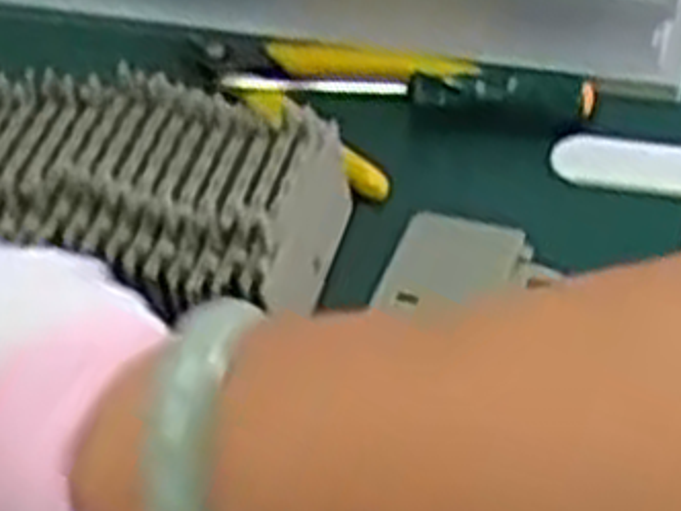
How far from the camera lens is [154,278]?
1.681 feet

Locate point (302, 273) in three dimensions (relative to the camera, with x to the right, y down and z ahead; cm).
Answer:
(-1.2, 0.6, 54.4)

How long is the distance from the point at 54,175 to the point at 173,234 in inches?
1.90

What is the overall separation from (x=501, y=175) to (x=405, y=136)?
1.55 inches

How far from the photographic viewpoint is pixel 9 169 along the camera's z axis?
53.5 centimetres

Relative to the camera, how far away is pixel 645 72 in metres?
0.615

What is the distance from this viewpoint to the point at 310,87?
0.624 meters

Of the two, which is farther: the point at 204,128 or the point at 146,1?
the point at 146,1

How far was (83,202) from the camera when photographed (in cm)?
52.7

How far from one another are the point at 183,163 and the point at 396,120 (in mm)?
100

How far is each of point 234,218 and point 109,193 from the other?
0.043 meters

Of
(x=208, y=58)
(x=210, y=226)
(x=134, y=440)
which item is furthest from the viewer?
(x=208, y=58)

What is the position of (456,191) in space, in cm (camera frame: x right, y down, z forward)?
(4.2, -2.3, 58.5)

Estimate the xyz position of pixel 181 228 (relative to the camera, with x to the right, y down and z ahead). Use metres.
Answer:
(-0.049, -0.008, 0.511)

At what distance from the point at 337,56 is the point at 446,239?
0.109m

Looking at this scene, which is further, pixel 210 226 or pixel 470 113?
pixel 470 113

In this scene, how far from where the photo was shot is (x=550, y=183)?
1.918ft

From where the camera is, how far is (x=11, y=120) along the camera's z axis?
1.851 ft

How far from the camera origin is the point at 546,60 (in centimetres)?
63.6

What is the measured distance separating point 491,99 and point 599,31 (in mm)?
53

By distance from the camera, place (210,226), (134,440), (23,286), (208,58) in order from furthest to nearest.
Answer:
(208,58)
(210,226)
(23,286)
(134,440)

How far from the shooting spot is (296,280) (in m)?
0.542

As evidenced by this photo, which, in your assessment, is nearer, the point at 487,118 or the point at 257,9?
the point at 487,118
